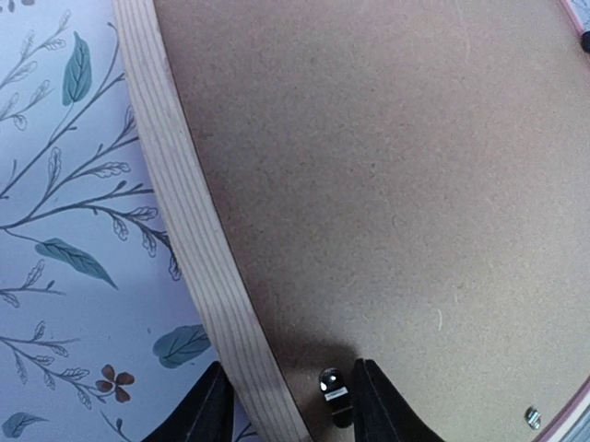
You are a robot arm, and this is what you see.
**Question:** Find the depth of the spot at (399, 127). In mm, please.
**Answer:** 106

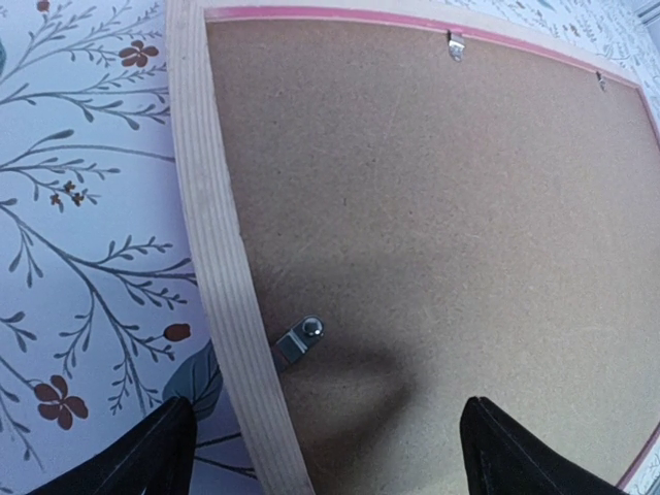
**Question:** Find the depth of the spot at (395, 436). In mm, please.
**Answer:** 113

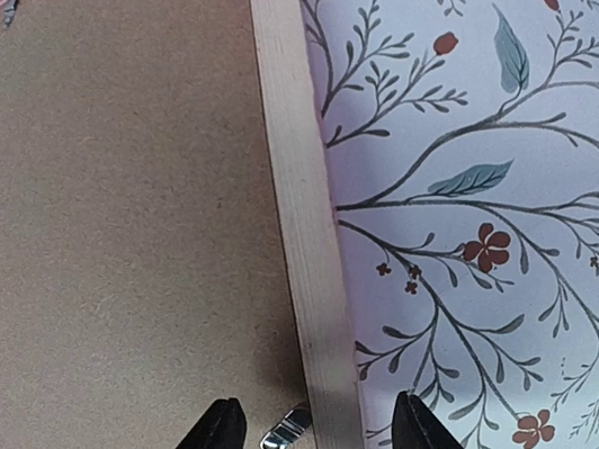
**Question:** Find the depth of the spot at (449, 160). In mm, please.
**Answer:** 113

